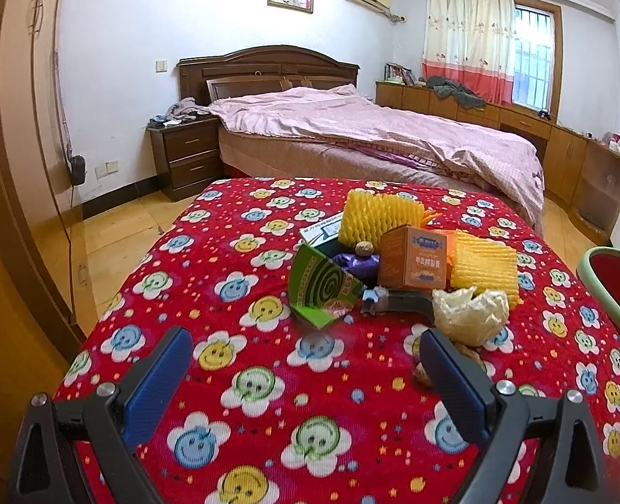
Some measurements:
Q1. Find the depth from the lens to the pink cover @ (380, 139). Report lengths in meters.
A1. 1.049

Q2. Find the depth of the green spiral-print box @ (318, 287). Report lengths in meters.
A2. 0.235

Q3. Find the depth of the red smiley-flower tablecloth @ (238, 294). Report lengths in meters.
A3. 0.245

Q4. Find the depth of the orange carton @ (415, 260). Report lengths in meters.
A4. 0.208

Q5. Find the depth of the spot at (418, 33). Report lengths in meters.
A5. 2.716

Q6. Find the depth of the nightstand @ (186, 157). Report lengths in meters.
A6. 1.642

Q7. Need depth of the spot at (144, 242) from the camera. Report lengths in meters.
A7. 1.331

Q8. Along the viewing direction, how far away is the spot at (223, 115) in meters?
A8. 1.679

